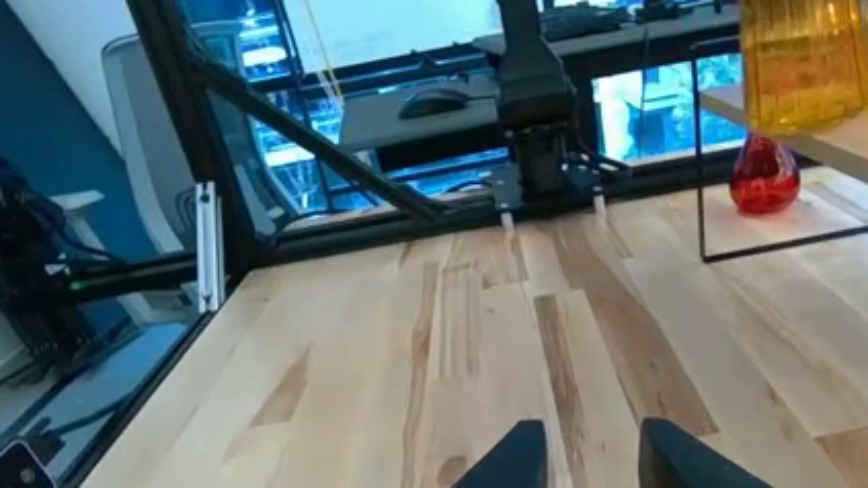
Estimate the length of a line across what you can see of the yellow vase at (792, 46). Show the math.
Actual span ≈ 5.9 cm
Edges: (744, 50), (862, 42)
Span in the image = √((862 − 744)² + (50 − 42)²) = 118 px
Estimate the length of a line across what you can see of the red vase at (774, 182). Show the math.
Actual span ≈ 6.5 cm
Edges: (736, 169), (798, 190)
Span in the image = √((798 − 736)² + (190 − 169)²) = 65 px
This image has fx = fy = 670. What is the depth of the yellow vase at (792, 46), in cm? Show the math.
Distance from the camera = focal length × actual span ÷ span in the image = 670 × 5.9 ÷ 118 = 33.5 cm
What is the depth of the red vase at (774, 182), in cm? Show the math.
Distance from the camera = focal length × actual span ÷ span in the image = 670 × 6.5 ÷ 65 = 67.0 cm
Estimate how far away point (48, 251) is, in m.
0.780
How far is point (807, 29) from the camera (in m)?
0.341
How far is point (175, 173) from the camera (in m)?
1.596
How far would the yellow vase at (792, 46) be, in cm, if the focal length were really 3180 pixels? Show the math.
Distance from the camera = focal length × actual span ÷ span in the image = 3180 × 5.9 ÷ 118 = 159.0 cm
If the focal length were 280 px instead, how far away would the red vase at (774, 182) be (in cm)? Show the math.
Distance from the camera = focal length × actual span ÷ span in the image = 280 × 6.5 ÷ 65 = 28.0 cm
